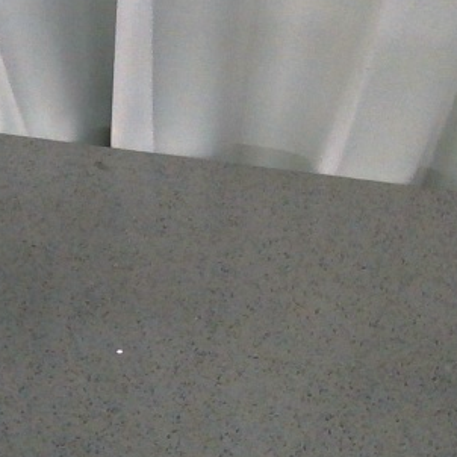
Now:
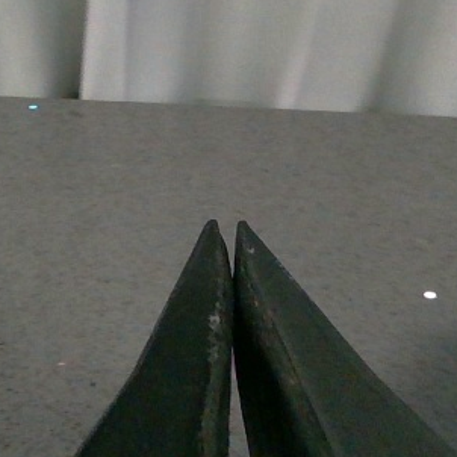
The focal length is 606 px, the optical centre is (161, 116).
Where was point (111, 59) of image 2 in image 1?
[139, 113]
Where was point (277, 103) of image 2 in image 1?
[319, 169]
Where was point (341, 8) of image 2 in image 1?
[394, 80]
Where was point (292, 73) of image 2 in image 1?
[337, 138]
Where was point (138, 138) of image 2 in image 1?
[161, 200]
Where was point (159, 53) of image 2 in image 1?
[190, 109]
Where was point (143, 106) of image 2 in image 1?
[173, 158]
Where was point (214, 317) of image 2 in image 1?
on the gripper
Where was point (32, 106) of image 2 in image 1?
[60, 150]
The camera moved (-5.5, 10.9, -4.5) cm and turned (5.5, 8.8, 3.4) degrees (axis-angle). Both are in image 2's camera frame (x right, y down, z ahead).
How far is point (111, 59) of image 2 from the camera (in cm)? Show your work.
Same point in image 1: (139, 113)
Lens distortion: small
With the camera's turn undone = (139, 113) rotated by (-5.5, -8.8, -3.4) degrees = (46, 176)
Parallax in y = 176 - 59 = 117 px
Pixels from centre = 176 - 116 = 60 px
Depth = (focal length · move down - pixels from centre · move ahead) / parallax = (606 · 10.9 - 60 · (-4.5)) / 117 = (6605.4 - (-270)) / 117 = 6875.4 / 117 = 58.8 cm
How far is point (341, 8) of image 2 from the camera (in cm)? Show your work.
Same point in image 1: (394, 80)
Lens distortion: small
With the camera's turn undone = (394, 80) rotated by (-5.5, -8.8, -3.4) degrees = (291, 128)
Parallax in y = 128 - 8 = 120 px
Pixels from centre = 128 - 116 = 12 px
Depth = (focal length · move down - pixels from centre · move ahead) / parallax = (606 · 10.9 - 12 · (-4.5)) / 120 = (6605.4 - (-54)) / 120 = 6659.4 / 120 = 55.5 cm
